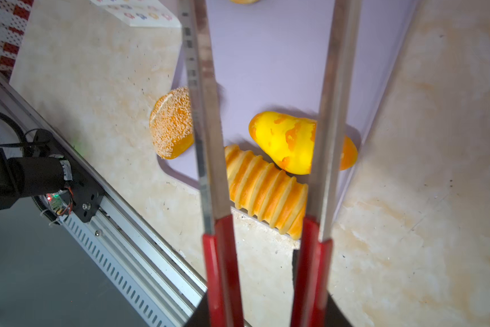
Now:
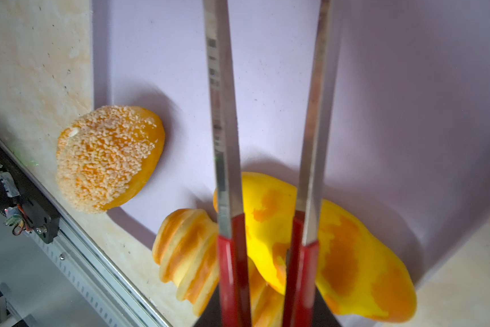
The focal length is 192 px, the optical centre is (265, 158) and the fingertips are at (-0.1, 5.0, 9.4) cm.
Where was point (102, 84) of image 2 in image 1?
[176, 80]
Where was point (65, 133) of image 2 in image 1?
[158, 102]
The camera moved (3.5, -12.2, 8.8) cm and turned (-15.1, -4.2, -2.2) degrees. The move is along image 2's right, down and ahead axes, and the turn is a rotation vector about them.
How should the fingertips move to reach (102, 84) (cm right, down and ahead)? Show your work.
Same point in image 1: (176, 80)
Lens distortion: small
Corrected for the turn = (176, 80) rotated by (15.1, 4.2, 2.2) degrees = (184, 12)
Parallax in x = 184 - 102 = 82 px
Pixels from centre = 184 - 265 = -81 px
Depth = (focal length × move right - pixels from centre × move ahead) / parallax = (192 × 3.5 - (-81) × 8.8) / 82 = (672 - (-712.8)) / 82 = 1384.8 / 82 = 16.9 cm
Right of the camera ≈ -14.4 cm
Down from the camera ≈ -6.0 cm
From the fingertips = (right, down, depth) - fingertips = (-14.4, -6.0, 16.9) - (-0.1, 5.0, 9.4) = (-14.3, -11.0, 7.5) cm
Between the fingers? no
